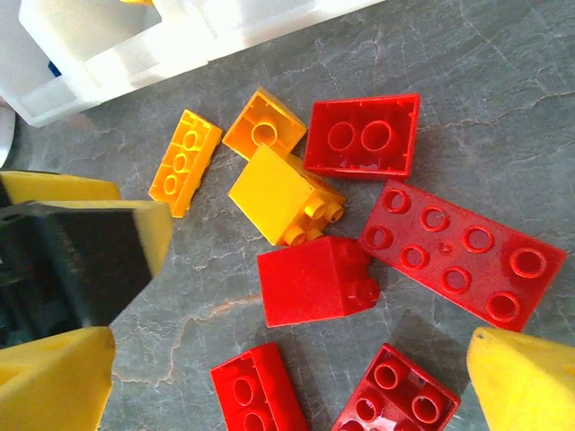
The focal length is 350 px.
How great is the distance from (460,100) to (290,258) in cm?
9.8

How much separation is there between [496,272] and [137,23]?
0.312 m

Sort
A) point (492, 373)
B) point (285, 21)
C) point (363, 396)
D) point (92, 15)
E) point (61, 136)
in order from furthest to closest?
point (61, 136) → point (92, 15) → point (285, 21) → point (363, 396) → point (492, 373)

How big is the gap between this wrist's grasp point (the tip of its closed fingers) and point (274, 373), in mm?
86

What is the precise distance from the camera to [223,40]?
0.185m

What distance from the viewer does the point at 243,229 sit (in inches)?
8.15

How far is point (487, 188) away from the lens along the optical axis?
0.450 ft

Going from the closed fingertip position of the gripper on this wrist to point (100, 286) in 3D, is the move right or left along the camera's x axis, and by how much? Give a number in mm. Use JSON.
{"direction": "left", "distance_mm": 80}

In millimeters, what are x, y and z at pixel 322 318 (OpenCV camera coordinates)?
(12, 41, 137)

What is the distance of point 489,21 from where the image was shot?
14.3 centimetres

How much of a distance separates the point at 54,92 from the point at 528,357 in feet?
1.132

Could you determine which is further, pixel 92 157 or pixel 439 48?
pixel 92 157

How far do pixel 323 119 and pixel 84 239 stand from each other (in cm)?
11.2

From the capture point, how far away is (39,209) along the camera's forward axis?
13.2 centimetres

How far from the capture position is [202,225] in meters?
0.227

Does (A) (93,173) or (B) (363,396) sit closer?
(B) (363,396)

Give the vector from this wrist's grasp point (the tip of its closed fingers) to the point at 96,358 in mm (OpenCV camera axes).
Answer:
(-48, 1, -8)

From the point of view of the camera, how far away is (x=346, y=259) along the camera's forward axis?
141 mm

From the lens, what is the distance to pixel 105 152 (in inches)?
12.15

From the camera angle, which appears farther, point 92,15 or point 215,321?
point 92,15

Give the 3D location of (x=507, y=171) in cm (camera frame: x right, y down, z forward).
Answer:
(8.3, -1.6, 13.4)

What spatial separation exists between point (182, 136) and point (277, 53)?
8.2cm

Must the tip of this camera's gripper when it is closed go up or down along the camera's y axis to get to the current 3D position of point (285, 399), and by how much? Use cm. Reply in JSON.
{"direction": "down", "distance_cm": 5.3}

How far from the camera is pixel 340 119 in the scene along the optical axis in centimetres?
15.7

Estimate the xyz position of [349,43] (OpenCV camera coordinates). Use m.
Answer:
(0.030, -0.087, 0.180)

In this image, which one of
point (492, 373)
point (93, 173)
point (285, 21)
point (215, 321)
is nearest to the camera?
point (492, 373)

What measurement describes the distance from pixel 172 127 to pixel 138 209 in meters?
0.120
